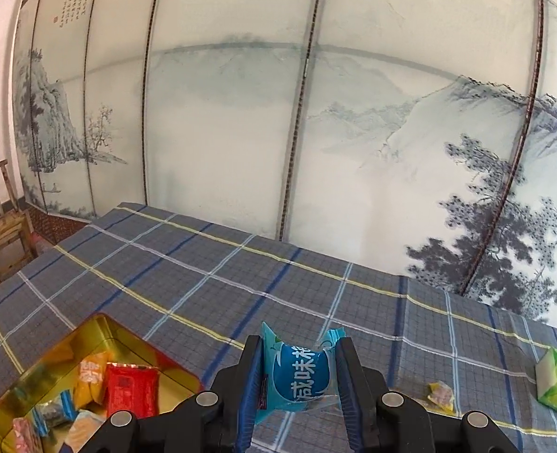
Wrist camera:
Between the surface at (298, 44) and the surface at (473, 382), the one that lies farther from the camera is the surface at (298, 44).
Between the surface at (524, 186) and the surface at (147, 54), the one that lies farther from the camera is the surface at (147, 54).
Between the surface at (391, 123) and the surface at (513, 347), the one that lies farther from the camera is the surface at (391, 123).
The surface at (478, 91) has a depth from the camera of 44.5 centimetres.
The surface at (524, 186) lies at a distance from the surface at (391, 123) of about 33.7 centimetres.
